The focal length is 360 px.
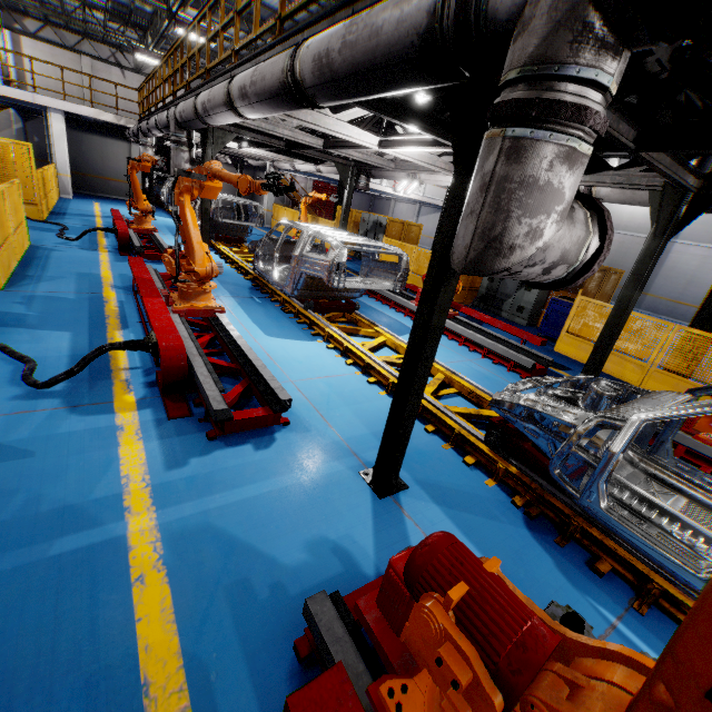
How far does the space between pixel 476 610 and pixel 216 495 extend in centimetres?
238

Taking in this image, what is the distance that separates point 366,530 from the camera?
2984 mm

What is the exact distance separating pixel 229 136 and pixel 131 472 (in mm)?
7948

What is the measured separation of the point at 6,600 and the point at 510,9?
4.02 meters

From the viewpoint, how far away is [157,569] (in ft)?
7.78

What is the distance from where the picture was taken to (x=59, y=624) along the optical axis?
6.55 ft

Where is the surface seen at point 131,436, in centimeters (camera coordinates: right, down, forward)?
(-217, 78, 345)

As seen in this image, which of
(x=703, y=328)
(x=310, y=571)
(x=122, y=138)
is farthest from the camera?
(x=122, y=138)

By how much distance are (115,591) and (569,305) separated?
10.7 meters

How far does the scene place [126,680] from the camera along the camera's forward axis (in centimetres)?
184

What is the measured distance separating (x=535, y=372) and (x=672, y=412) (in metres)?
4.59

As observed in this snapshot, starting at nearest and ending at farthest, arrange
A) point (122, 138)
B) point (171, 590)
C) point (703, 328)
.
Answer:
point (171, 590)
point (703, 328)
point (122, 138)

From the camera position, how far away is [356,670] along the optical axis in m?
1.74

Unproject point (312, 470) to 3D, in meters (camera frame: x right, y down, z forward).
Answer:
(-0.43, 1.12, 3.51)

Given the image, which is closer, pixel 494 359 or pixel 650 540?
pixel 650 540

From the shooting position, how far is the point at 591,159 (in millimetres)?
5328

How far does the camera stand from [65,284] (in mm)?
6828

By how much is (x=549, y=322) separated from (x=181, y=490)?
10077mm

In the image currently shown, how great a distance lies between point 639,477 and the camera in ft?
12.8

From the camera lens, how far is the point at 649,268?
4754 mm

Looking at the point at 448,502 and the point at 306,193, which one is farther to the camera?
the point at 306,193

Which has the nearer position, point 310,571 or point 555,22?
point 555,22

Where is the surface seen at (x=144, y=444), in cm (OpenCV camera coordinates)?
(-202, 84, 339)
